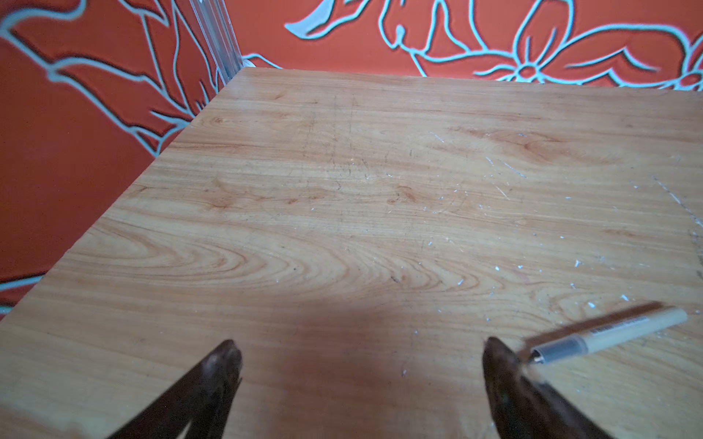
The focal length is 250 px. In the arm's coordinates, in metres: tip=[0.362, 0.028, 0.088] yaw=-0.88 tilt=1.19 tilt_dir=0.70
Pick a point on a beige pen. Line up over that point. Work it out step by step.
Beige pen: pixel (582, 343)
Going straight down, the gripper lands at: (359, 387)
Error right in the image ≈ 0.140 m
Error up in the image ≈ 0.018 m
Image right, in the arm's axes = (cos(yaw), sin(yaw)) = (cos(-0.88), sin(-0.88)) = (0.637, -0.771)
Image up, in the arm's axes = (-sin(yaw), cos(yaw)) = (0.771, 0.637)
Move = error right * image right + error up * image up = 0.140 * (0.637, -0.771) + 0.018 * (0.771, 0.637) = (0.103, -0.096) m
Target = tip + move = (0.362, 0.028) + (0.103, -0.096) = (0.465, -0.068) m
Distance to move = sqrt(0.103^2 + (-0.096)^2) = 0.141 m
Already lined up (within 0.02 m)? 0.141 >= 0.02, so no
